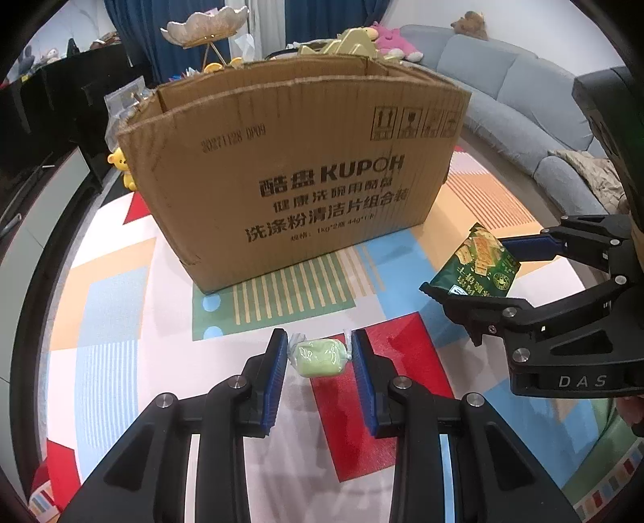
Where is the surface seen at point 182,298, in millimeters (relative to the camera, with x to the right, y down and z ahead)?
(-123, 23, 197)

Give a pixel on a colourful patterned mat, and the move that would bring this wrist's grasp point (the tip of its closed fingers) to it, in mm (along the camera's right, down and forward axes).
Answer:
[120, 305], offset (-202, -2, 60)

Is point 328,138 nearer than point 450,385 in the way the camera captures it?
Yes

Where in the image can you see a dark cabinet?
(44, 121)

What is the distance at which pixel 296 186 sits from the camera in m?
0.145

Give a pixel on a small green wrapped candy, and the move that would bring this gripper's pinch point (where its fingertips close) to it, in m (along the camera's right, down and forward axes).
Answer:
(320,357), offset (0.001, 0.005, -0.018)

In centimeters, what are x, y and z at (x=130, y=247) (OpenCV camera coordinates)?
(-22.8, -3.1, 23.5)

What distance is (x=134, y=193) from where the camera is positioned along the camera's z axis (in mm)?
302

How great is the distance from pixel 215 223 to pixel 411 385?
13.6 cm

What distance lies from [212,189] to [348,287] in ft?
0.424

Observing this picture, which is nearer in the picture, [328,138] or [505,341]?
[505,341]

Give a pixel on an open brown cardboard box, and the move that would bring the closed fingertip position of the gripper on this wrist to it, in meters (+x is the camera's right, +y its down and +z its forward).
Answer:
(297, 176), offset (-0.013, -0.092, 0.009)

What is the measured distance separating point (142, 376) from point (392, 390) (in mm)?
194

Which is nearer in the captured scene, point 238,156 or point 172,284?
point 238,156

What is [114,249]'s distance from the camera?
9.25 inches

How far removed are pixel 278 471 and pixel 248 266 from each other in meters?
0.153

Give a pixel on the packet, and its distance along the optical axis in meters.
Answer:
[478, 264], 0.140 meters

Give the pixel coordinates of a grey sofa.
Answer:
(515, 96)

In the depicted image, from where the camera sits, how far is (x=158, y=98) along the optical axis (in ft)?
0.487

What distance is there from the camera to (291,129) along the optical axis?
11.2cm

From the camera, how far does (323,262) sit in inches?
8.55

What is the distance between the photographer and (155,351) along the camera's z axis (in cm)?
16.7

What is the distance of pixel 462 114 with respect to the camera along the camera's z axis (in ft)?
0.445
